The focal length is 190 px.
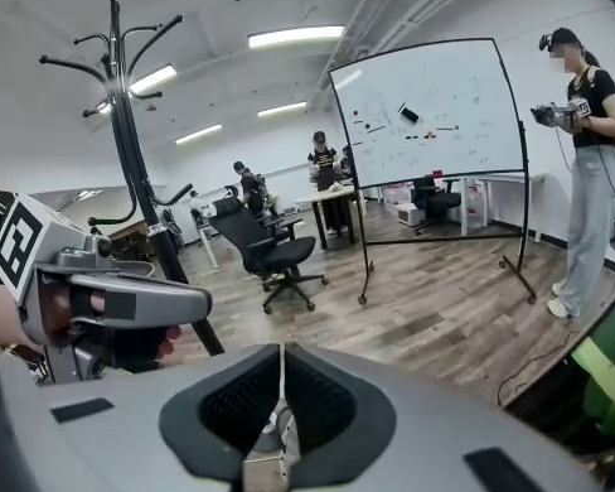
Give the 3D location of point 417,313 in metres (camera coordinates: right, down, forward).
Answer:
(0.753, 0.446, 1.183)

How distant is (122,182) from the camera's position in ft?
9.996

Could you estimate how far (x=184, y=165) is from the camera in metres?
4.631

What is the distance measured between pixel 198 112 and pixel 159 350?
5.610 metres

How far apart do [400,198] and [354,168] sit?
8.222 ft

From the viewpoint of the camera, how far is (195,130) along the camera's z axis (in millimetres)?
4192

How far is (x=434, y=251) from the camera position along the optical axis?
1.901m

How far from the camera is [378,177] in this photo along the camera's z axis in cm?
129.3

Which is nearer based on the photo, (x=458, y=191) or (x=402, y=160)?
(x=402, y=160)

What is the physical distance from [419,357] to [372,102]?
1.567m

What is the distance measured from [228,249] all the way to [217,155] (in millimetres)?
2855

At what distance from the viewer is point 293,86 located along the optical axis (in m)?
4.044

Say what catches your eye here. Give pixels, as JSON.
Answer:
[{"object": "black coat rack", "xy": [125, 96]}]

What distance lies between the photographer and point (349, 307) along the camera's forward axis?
1.431m

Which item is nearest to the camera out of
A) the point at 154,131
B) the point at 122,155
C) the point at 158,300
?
the point at 158,300

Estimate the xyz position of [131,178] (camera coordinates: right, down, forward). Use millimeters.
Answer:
(-414, -168, 335)

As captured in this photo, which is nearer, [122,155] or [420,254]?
[122,155]

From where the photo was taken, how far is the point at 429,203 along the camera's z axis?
218.0cm
